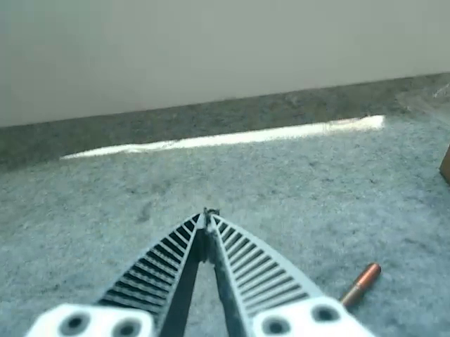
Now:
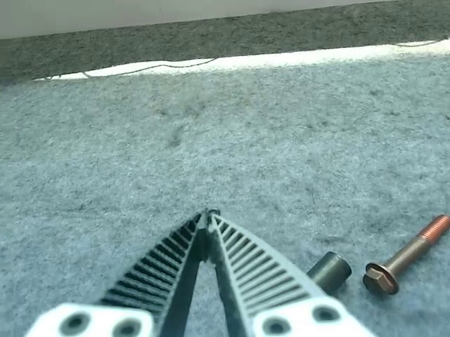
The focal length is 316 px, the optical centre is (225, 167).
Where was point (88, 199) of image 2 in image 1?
[62, 279]
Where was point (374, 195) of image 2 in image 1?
[317, 251]
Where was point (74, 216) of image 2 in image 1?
[49, 297]
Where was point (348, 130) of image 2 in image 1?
[293, 196]
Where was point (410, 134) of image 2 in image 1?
[343, 196]
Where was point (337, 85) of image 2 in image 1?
[282, 159]
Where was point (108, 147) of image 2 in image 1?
[82, 226]
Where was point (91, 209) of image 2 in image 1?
[65, 288]
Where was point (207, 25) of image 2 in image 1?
[171, 112]
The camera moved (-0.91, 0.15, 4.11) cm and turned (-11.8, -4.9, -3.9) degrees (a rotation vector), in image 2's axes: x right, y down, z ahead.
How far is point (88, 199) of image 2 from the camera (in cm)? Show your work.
Match in image 1: (62, 279)
Lens distortion: small
Without the rotation = (62, 279) rotated by (11.8, 4.9, 3.9) degrees = (97, 198)
Parallax in x = 97 - 88 = 9 px, too small to triangulate
Estimated depth ≈ 25.4 cm
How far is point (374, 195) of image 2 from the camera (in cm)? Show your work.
Match in image 1: (317, 251)
Lens distortion: small
Without the rotation = (317, 251) rotated by (11.8, 4.9, 3.9) degrees = (340, 192)
Parallax in x = 340 - 374 = -34 px
Pixels from centre = 340 - 225 = 115 px
Depth = (focal length * move right - pixels from centre * move ahead) / parallax = (316 * (-0.91) - 115 * 4.11) / (-34) = (-287.56 - 472.65) / (-34) = -760.21 / (-34) = 22.4 cm
